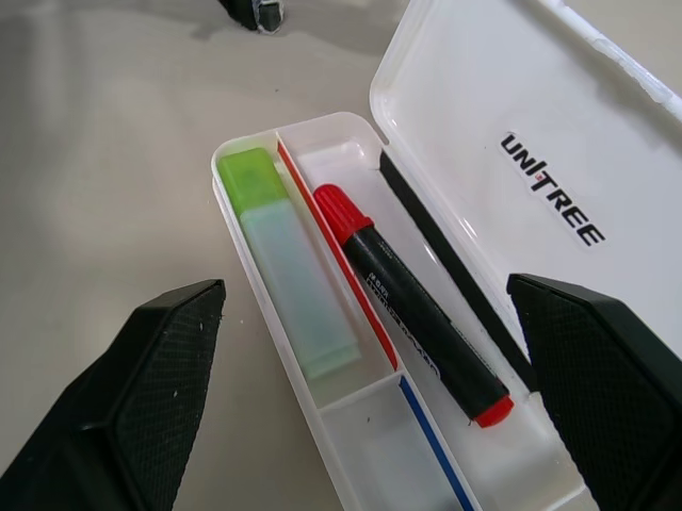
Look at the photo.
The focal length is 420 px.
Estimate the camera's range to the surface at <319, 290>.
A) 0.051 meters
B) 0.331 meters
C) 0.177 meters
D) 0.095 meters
C
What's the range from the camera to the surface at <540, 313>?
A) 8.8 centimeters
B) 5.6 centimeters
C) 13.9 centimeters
A
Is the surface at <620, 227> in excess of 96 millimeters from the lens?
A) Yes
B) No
A
